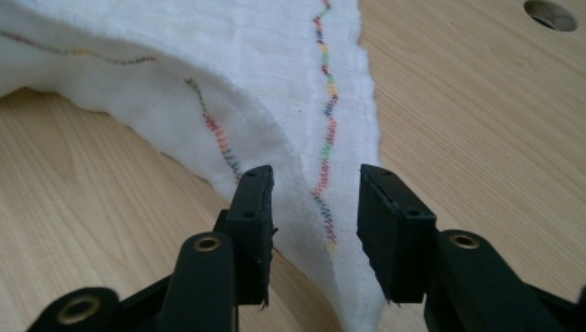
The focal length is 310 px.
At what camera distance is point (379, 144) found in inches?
7.36

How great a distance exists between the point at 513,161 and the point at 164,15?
0.808 ft

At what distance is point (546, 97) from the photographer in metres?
0.231

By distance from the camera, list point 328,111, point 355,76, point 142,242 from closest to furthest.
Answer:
point 142,242, point 328,111, point 355,76

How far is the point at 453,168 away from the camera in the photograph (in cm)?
18.5

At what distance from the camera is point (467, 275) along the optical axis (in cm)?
5.8

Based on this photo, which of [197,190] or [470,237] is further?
[197,190]

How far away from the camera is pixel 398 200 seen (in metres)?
0.078

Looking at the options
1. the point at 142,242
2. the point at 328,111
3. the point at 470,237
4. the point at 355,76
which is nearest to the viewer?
the point at 470,237

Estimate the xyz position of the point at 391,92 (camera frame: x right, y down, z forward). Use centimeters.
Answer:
(6.6, -4.9, 21.1)

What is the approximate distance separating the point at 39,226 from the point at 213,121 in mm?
91

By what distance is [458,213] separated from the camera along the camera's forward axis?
0.557 feet

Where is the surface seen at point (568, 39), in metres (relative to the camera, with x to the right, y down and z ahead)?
(0.241, -0.111, 0.275)

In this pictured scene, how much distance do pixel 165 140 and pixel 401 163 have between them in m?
0.131

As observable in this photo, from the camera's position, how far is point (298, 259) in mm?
127

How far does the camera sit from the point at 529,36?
27.0cm

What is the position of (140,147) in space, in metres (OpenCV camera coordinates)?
(-0.081, -0.010, 0.164)

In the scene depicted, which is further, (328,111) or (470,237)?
(328,111)

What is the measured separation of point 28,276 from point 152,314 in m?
0.105

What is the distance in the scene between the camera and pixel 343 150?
0.178m

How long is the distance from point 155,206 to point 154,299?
3.74 inches

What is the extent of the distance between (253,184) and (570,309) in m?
0.073

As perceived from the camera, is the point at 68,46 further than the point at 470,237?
Yes
